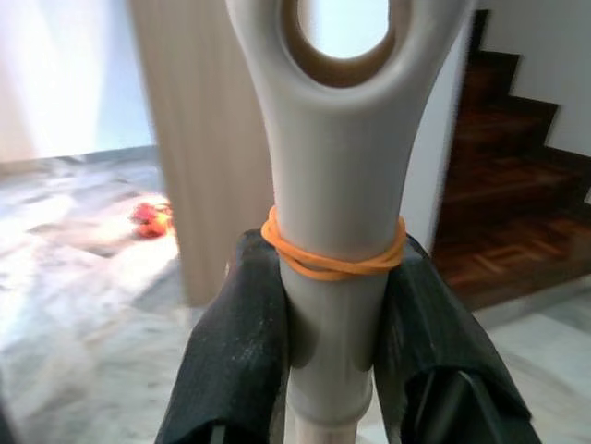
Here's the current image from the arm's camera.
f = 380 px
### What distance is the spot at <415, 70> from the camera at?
I'd estimate 7.7 cm.

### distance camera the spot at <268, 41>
Looks like 7.4 cm.

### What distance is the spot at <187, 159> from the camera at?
Around 105.0 cm.

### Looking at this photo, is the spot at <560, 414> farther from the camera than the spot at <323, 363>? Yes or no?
yes

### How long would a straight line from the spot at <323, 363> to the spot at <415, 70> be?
roughly 6.3 cm

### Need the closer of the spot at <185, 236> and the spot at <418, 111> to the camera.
The spot at <418, 111>, by the look of it.

